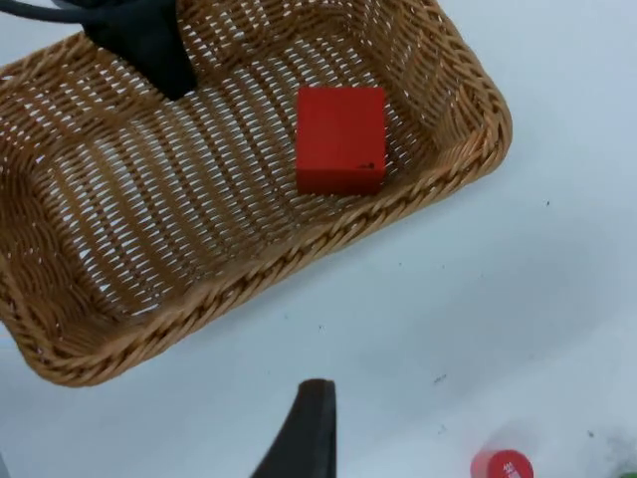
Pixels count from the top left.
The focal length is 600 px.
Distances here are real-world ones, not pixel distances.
Calculate the distance from the spot at pixel column 191, row 381 to the spot at pixel column 337, row 353. A rough figure will do.
Answer: 12 cm
From this vantage point, how far off is the spot at pixel column 572, row 406? A rough figure will do.
Answer: 46 cm
What's the depth of the spot at pixel column 125, row 72 in this frame? A rough figure will do.
Answer: 49 cm
What's the distance to the spot at pixel column 191, row 381 from the camera position? A rough figure will do.
Answer: 47 cm
Camera-to-spot at pixel column 337, row 353 range? A rough figure will do.
Answer: 48 cm
how far apart the spot at pixel column 125, row 72 and the spot at pixel column 572, row 406
A rough figure will do.
Answer: 43 cm
Estimate the real-world distance between the spot at pixel column 541, row 198 and the spot at pixel column 509, row 400. A rough figure will do.
Answer: 18 cm
Taking 70 cm as the threshold, is the spot at pixel column 509, row 400 beyond it from the camera? Yes or no?
Answer: no
